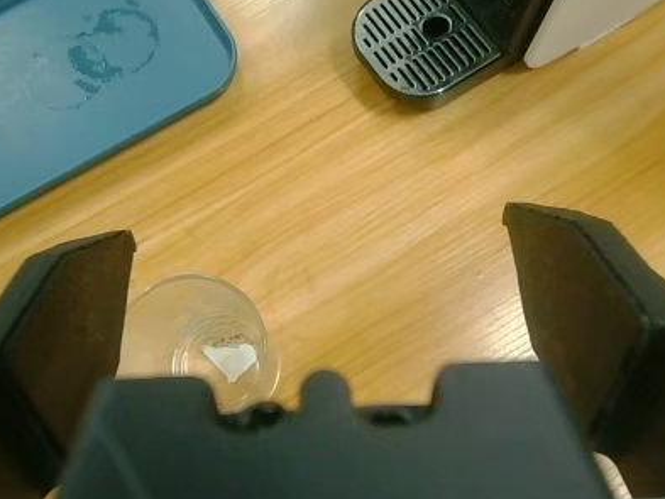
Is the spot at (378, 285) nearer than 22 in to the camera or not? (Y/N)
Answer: Y.
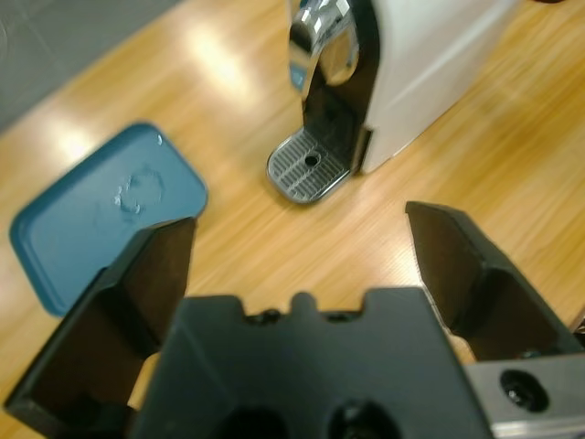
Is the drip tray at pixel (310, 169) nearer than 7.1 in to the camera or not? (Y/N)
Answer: N.
